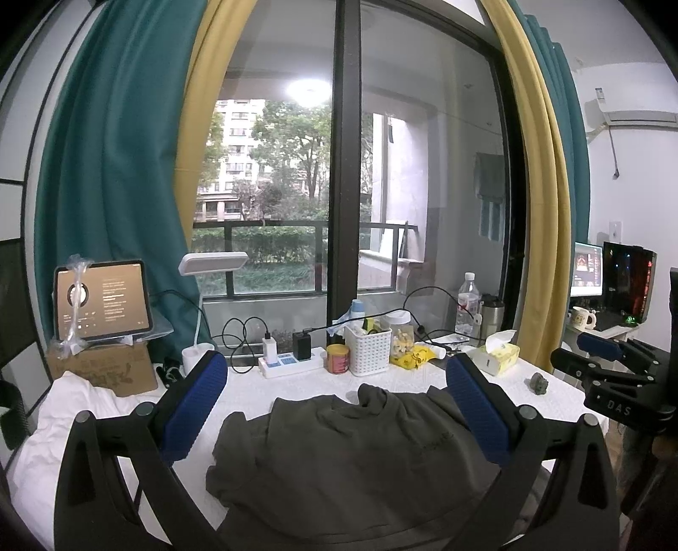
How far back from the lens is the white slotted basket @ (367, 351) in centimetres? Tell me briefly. Estimated at 59.7cm.
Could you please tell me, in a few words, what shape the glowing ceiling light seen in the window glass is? Round or oval
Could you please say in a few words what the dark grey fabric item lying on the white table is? A sweatshirt
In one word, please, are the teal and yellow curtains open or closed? Open
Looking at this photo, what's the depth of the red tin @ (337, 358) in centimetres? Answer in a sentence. Its depth is about 61.3cm.
